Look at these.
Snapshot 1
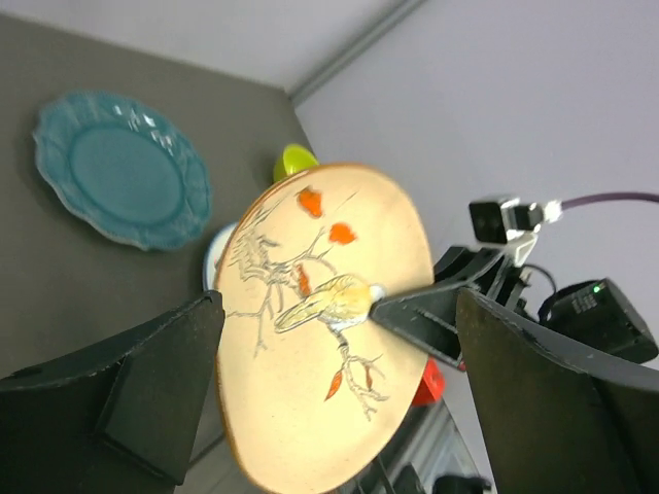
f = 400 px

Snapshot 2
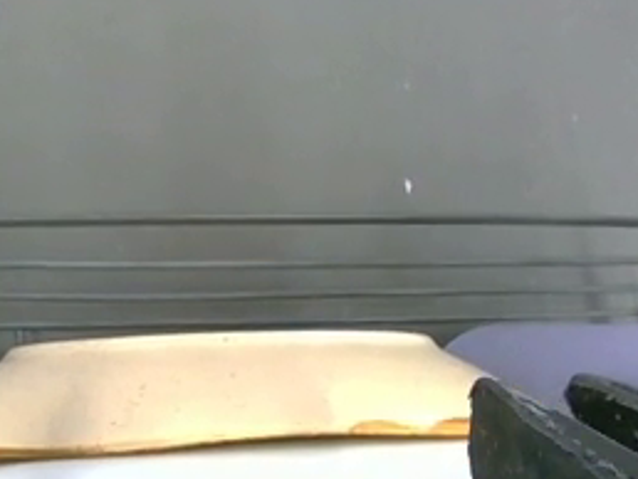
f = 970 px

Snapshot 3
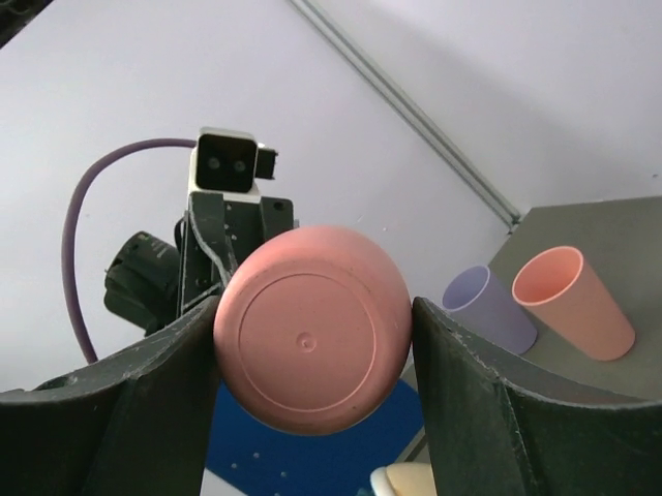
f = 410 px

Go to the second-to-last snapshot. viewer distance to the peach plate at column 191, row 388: 22.7 cm
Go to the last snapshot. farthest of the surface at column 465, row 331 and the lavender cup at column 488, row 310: The lavender cup at column 488, row 310
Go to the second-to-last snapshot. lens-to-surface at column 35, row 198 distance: 40.7 cm
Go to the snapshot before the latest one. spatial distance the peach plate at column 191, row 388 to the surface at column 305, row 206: 23.6 cm
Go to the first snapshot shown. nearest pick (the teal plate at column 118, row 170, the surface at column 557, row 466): The surface at column 557, row 466
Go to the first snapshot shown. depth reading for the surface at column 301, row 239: 23.6 cm
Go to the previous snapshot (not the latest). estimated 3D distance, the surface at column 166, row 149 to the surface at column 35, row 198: 6.5 cm
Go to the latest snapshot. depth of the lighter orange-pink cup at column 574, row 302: 45.0 cm
